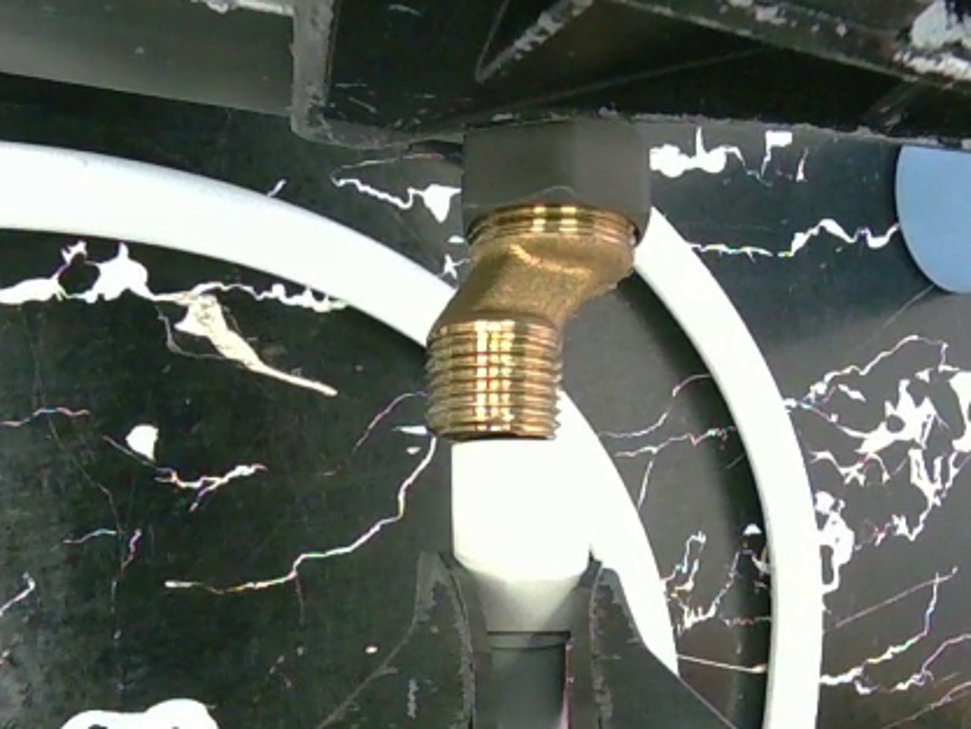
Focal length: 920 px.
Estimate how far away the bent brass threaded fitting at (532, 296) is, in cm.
12.9
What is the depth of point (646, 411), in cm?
23.7
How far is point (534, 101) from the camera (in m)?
0.12
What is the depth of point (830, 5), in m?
0.07
